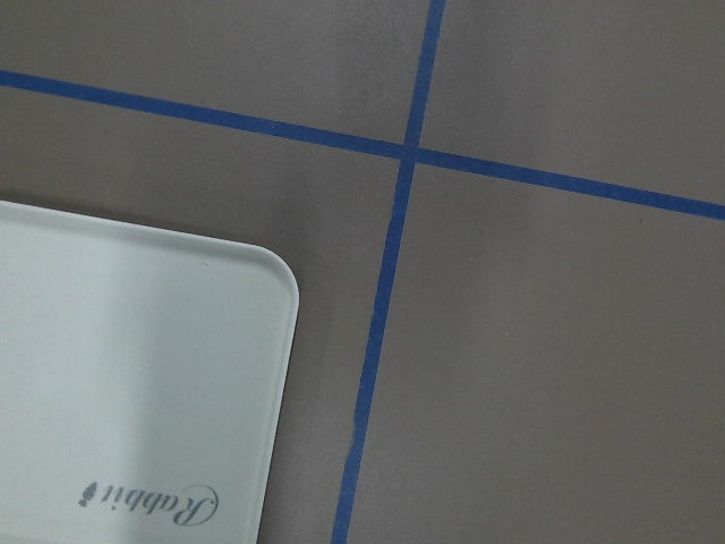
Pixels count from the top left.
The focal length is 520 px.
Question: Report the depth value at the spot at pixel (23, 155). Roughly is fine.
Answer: Roughly 34 cm

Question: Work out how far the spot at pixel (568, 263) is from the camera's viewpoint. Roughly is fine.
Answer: Roughly 36 cm

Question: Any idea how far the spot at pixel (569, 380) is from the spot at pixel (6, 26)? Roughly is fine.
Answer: Roughly 45 cm

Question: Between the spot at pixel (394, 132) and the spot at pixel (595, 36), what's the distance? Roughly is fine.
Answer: Roughly 15 cm

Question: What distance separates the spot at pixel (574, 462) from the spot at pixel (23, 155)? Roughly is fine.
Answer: Roughly 42 cm

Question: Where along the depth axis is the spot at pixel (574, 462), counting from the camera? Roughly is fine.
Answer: Roughly 35 cm

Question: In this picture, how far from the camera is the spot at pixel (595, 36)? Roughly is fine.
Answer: Roughly 36 cm

